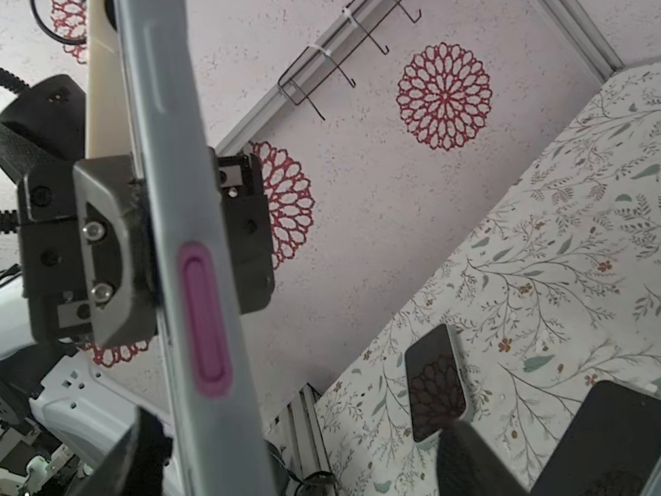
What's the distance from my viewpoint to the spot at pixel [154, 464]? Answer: 9.3 cm
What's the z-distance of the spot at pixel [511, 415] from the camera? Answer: 45.5 cm
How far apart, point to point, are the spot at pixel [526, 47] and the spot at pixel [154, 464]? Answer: 86.6 cm
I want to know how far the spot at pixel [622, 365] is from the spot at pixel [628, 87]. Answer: 46.4 cm
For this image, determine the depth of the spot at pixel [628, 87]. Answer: 68.3 cm
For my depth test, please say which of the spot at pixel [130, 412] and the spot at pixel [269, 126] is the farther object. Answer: the spot at pixel [269, 126]
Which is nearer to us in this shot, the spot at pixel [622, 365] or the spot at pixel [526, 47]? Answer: the spot at pixel [622, 365]
